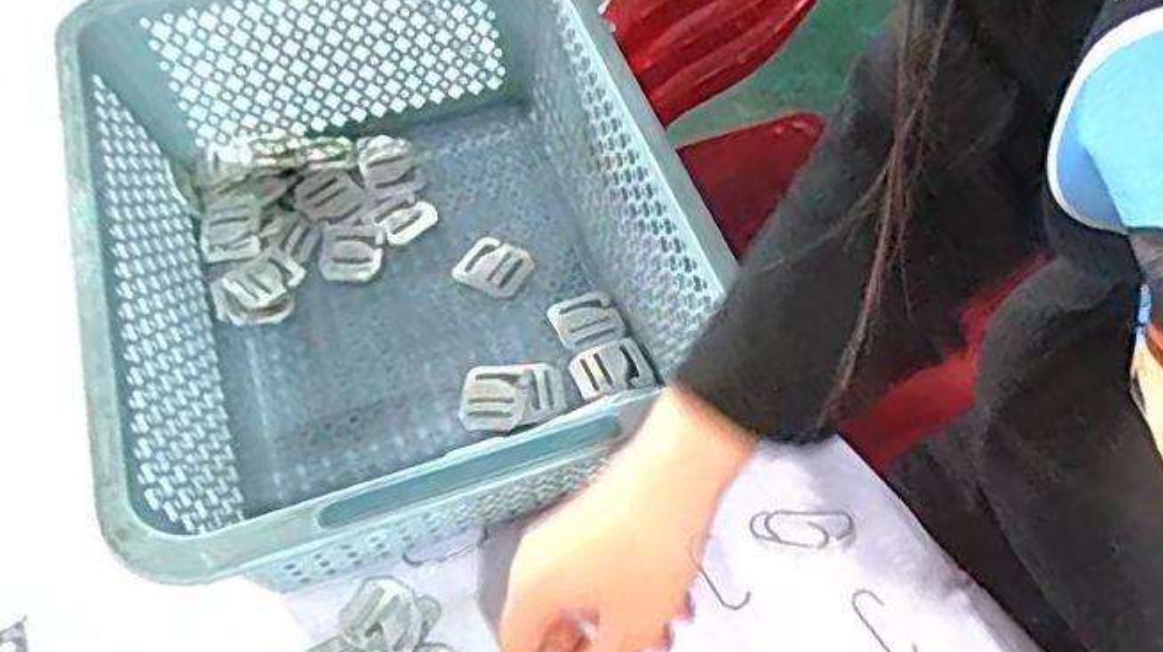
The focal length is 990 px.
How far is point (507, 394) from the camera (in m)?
0.56
